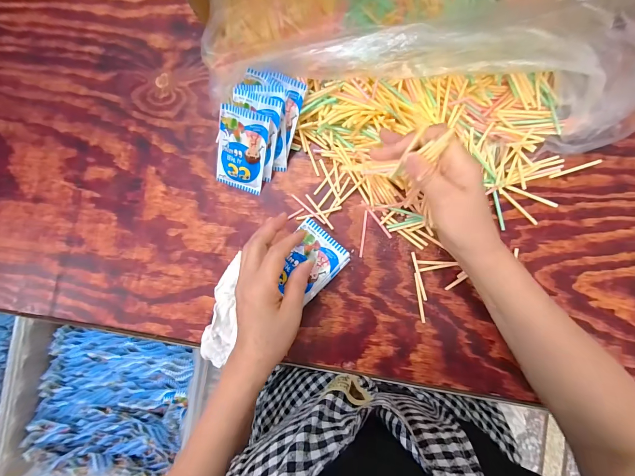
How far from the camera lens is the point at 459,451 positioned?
0.221 m

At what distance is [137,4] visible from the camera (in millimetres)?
444

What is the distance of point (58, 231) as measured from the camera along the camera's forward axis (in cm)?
44.4

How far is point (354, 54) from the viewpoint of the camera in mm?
304

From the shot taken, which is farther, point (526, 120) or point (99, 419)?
point (99, 419)

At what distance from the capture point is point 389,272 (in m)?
0.384

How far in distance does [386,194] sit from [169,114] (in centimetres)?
33.2

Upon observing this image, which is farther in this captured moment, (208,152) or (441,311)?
(208,152)

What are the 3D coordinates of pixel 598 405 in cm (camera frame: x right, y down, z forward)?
(23.3, 13.9, 24.7)

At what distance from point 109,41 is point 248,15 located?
0.259 metres

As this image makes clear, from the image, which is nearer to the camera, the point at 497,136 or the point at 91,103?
the point at 497,136

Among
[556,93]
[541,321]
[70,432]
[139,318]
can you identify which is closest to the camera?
[541,321]

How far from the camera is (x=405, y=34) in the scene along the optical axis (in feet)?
0.944

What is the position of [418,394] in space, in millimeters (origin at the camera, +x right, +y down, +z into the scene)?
(122, 189, 360)

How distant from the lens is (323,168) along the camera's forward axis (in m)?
0.398

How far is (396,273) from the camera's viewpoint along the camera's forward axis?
15.07 inches

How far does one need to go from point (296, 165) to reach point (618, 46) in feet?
1.141

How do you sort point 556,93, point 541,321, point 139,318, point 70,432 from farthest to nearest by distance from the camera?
point 70,432, point 139,318, point 556,93, point 541,321

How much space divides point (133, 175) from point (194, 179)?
0.313 ft

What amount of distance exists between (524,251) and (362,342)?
228 millimetres

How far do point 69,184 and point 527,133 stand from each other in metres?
0.623

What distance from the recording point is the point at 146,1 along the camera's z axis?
441mm

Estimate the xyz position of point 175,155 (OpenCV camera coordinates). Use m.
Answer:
(-0.206, -0.120, 0.434)
